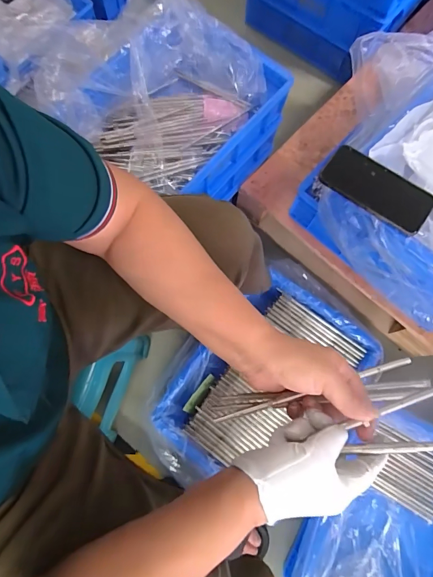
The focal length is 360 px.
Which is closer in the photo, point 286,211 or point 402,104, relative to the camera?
point 402,104

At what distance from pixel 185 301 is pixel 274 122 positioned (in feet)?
1.926

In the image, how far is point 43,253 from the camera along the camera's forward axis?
16.06 inches

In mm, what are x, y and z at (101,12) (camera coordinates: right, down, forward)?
(-334, -799, 1013)

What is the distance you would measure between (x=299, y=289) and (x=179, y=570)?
0.583 meters

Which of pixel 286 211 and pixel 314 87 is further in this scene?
pixel 314 87

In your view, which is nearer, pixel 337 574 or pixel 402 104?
pixel 402 104

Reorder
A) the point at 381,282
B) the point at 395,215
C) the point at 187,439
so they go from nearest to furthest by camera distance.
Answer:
the point at 395,215, the point at 381,282, the point at 187,439

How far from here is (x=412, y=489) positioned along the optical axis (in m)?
0.791

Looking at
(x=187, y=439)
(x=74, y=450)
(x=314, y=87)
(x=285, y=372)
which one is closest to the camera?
(x=285, y=372)

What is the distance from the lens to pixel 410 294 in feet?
1.923

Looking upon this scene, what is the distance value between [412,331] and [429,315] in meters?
0.241

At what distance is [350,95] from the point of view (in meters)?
0.902

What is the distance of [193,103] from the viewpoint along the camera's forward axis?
744 millimetres

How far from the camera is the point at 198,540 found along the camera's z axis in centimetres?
29.4

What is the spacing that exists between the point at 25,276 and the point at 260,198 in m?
0.639

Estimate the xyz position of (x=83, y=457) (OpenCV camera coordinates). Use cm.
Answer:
(-15.9, 20.1, 43.0)

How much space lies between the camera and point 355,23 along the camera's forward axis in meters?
0.879

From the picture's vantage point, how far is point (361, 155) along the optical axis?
0.556 m

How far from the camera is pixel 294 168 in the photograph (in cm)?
83.8

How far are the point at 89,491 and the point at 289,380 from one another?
0.832ft

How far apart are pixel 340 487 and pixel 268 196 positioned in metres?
0.638

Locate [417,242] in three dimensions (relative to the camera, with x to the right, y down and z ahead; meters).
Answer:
(0.287, -0.066, 0.532)
